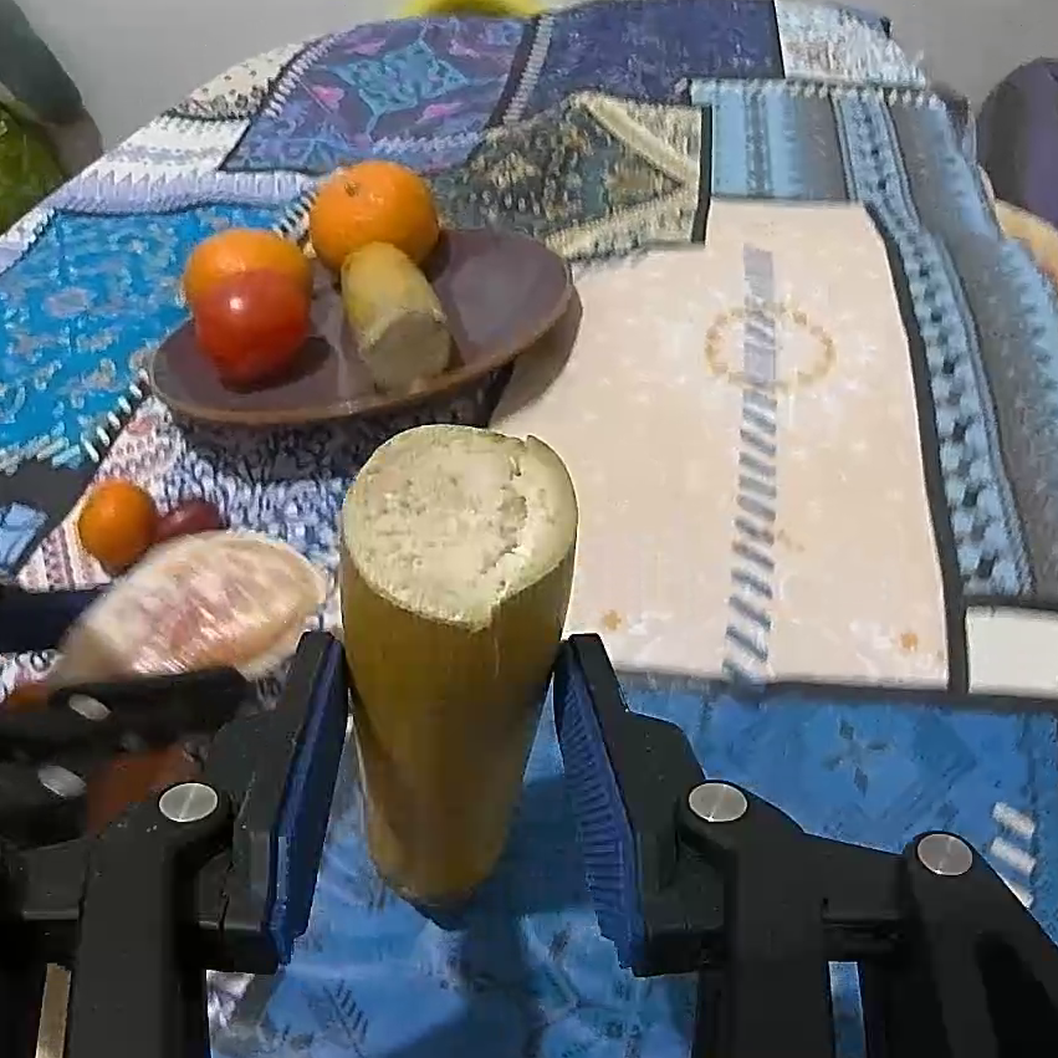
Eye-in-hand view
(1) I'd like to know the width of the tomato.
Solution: about 48 mm
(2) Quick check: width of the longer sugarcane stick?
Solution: about 30 mm
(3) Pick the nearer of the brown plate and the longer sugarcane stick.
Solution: the longer sugarcane stick
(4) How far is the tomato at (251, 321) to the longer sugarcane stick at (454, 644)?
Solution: about 240 mm
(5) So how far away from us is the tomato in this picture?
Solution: about 308 mm
